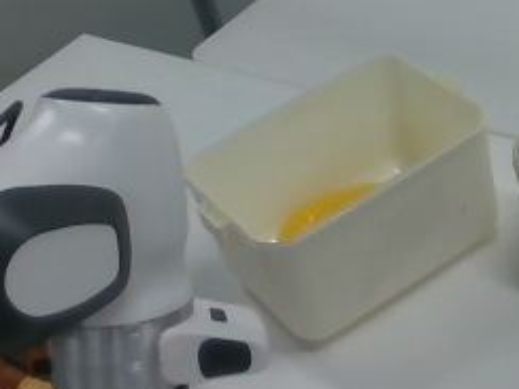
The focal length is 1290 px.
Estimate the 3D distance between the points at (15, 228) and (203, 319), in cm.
15.7
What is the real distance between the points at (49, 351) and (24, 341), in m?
0.085
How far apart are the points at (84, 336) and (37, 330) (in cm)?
6.7
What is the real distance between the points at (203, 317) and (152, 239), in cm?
7.0
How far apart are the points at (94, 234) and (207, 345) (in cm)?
11.5
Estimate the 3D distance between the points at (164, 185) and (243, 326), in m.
0.104
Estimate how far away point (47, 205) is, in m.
0.680
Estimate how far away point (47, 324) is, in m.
0.682
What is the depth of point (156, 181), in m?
0.746
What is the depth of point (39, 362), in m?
0.777
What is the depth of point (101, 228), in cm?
70.0
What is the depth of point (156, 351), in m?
0.756
